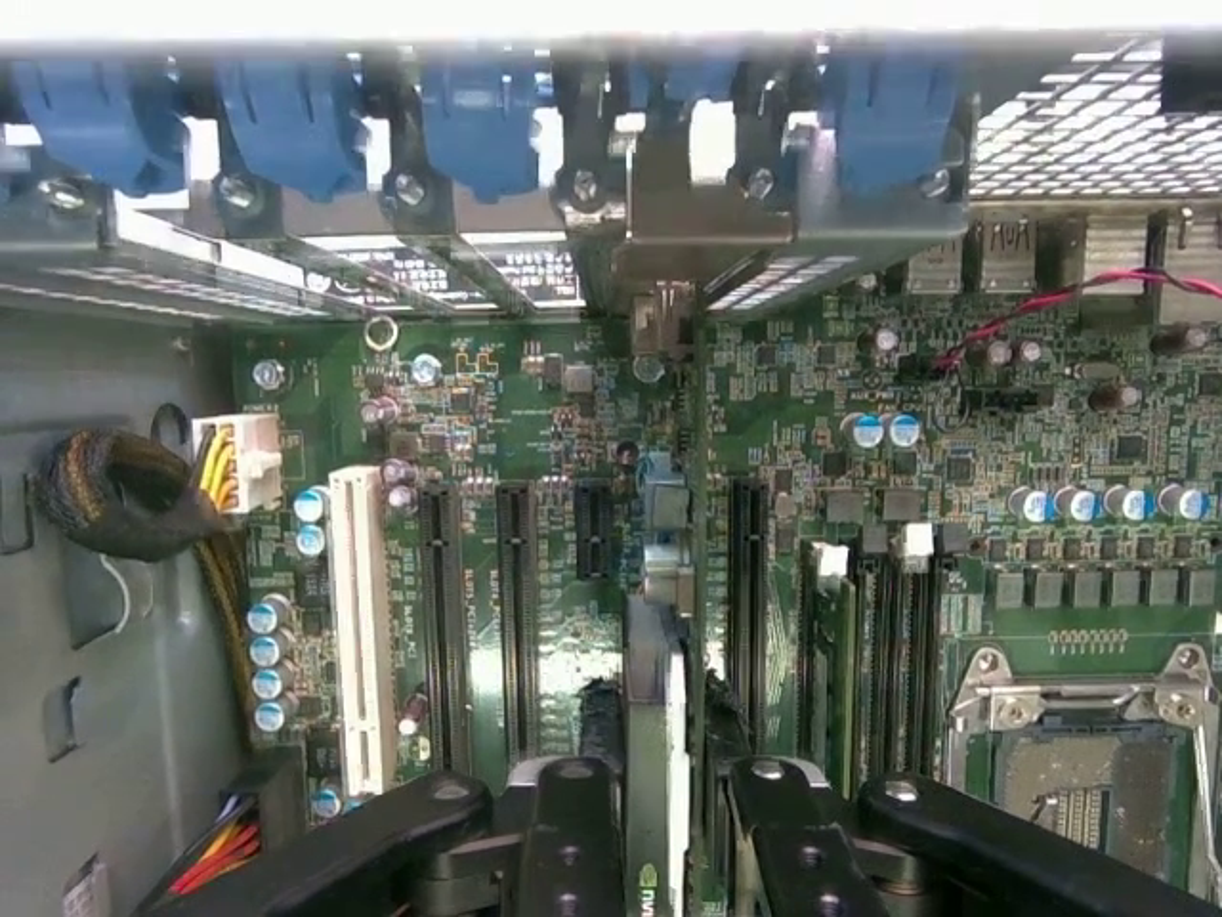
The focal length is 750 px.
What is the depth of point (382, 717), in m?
0.198
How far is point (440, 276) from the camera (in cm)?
13.3
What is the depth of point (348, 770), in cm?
19.6
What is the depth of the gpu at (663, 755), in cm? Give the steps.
Actual span ~ 1.1 cm
Edges: (625, 755), (686, 755)
Span in pixels = 686 - 625 = 61 px
Depth = focal length * actual span / span in pixels = 750 * 1.1 / 61 = 13.5 cm
